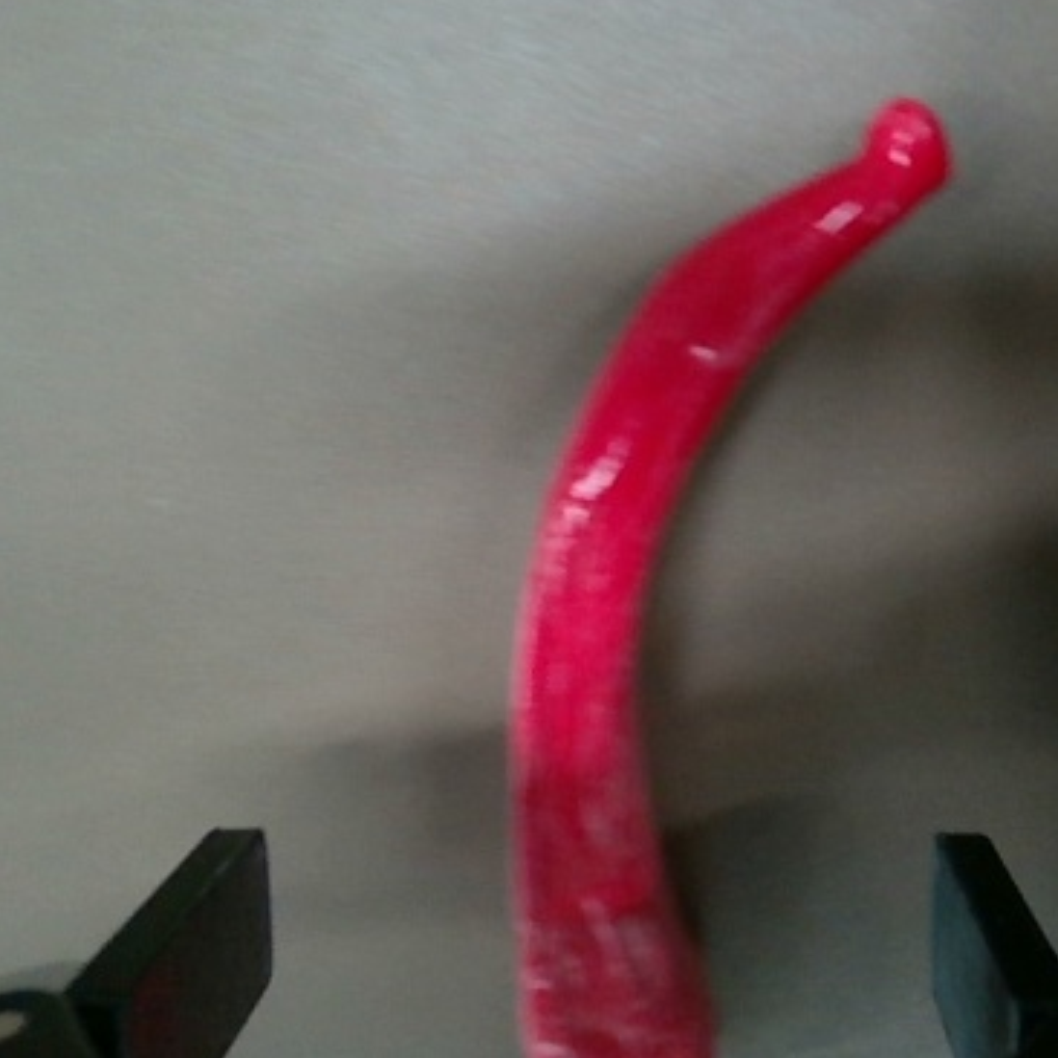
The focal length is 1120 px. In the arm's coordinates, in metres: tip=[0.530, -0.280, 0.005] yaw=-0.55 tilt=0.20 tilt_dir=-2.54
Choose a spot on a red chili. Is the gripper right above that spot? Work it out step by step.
Red chili: pixel (617, 1007)
Going straight down, the gripper lands at: (603, 858)
Error right in the image ≈ 0.002 m
Error up in the image ≈ -0.021 m
Image right, in the arm's axes = (cos(yaw), sin(yaw)) = (cos(-0.55), sin(-0.55)) = (0.853, -0.523)
Image up, in the arm's axes = (-sin(yaw), cos(yaw)) = (0.523, 0.853)
Move = error right * image right + error up * image up = 0.002 * (0.853, -0.523) + (-0.021) * (0.523, 0.853) = (-0.009, -0.019) m
Goal = tip + move = (0.530, -0.280) + (-0.009, -0.019) = (0.521, -0.299) m
Length of the move = sqrt((-0.009)^2 + (-0.019)^2) = 0.021 m
Lined up (within 0.02 m)? 0.021 >= 0.02, so no
